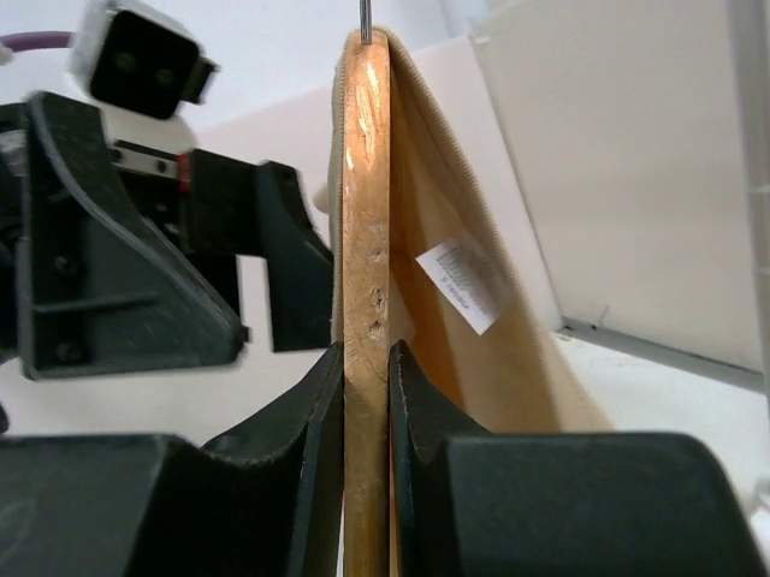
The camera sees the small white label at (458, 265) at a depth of 164 millimetres.
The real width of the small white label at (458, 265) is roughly 21 millimetres.
